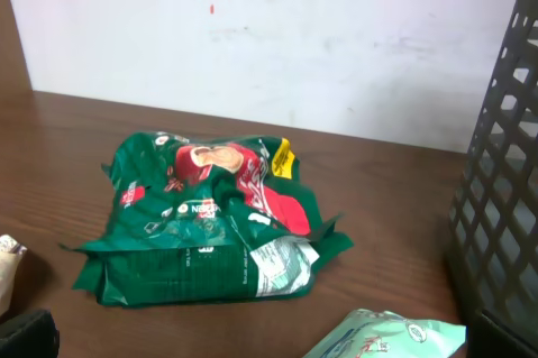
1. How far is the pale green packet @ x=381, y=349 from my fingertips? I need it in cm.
15.8 cm
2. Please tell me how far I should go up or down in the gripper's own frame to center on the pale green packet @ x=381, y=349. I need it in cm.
10.0 cm down
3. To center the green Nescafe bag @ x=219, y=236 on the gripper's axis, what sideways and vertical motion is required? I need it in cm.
1.0 cm left, then 7.2 cm down
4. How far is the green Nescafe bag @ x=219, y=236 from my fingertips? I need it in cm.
18.1 cm
